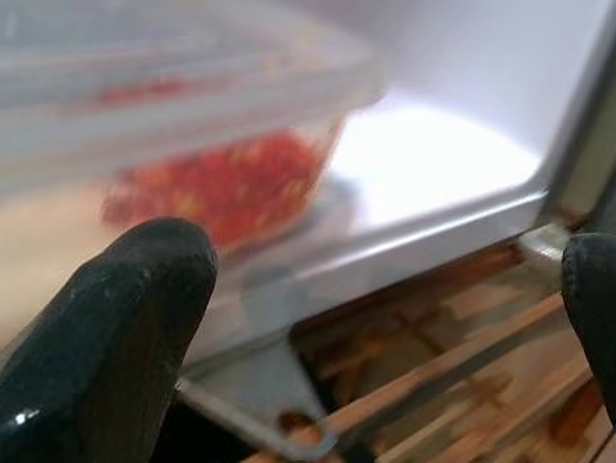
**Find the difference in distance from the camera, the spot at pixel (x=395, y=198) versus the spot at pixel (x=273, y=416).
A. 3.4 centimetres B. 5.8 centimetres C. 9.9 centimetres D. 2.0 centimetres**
B.

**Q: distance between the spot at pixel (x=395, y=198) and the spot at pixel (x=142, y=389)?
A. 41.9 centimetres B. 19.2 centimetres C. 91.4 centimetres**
B.

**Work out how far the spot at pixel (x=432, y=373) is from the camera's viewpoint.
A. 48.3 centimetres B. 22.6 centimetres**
B.

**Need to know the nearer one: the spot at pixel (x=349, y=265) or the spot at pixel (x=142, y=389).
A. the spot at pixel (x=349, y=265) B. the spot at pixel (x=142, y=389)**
B.

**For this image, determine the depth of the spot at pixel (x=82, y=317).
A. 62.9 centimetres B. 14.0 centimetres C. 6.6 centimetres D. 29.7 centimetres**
C.

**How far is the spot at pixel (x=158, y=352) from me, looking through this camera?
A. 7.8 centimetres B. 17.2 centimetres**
A.

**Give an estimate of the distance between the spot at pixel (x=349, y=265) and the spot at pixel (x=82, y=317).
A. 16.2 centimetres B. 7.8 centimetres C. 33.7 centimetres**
A.

